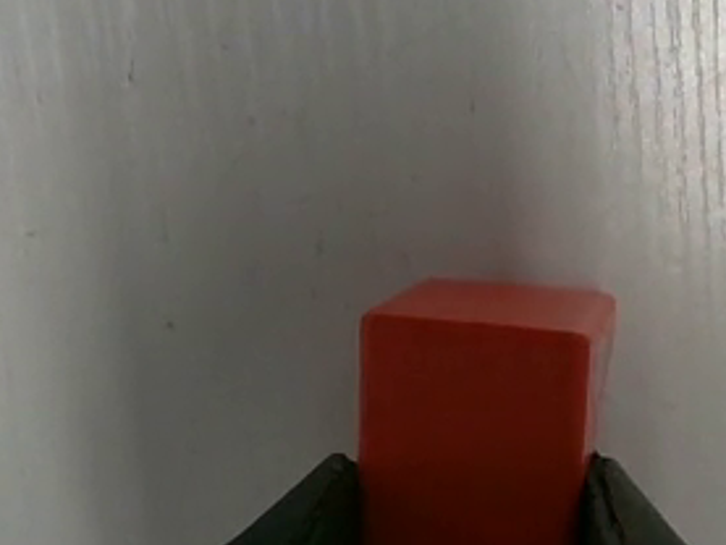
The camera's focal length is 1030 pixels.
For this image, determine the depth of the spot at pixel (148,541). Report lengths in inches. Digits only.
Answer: 7.0
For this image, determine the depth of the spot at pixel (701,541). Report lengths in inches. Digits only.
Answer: 6.3
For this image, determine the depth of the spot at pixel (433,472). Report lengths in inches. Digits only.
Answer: 5.2
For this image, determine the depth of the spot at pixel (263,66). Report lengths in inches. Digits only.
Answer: 6.2
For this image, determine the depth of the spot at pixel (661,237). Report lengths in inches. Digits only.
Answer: 6.0
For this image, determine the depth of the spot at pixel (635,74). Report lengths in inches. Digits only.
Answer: 5.9
